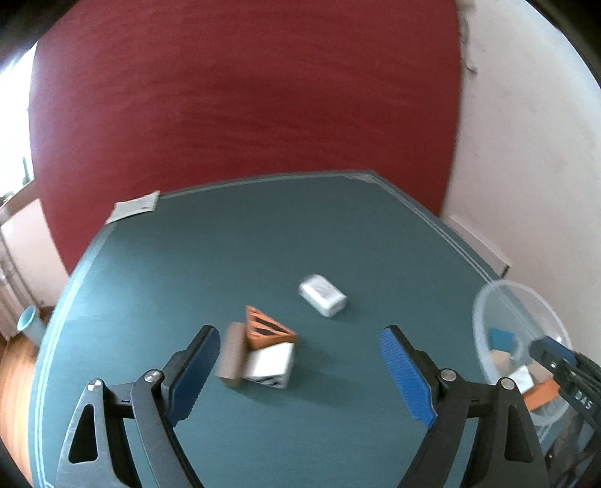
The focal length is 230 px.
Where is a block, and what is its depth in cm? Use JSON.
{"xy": [263, 331], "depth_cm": 20.5}
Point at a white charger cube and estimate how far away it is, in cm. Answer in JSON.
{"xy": [326, 298], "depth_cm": 24.7}
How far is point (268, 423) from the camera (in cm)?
16.4
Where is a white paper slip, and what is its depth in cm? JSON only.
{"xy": [145, 204], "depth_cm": 48.3}
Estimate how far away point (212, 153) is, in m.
0.580
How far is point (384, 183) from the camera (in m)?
0.585
